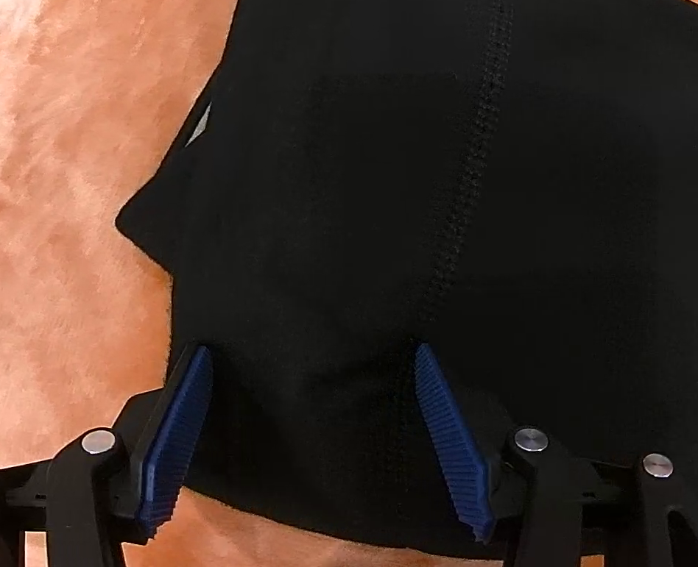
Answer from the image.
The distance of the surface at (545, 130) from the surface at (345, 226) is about 0.07 meters.
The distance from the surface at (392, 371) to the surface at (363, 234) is 0.04 meters.
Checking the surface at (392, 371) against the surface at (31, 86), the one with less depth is the surface at (392, 371).
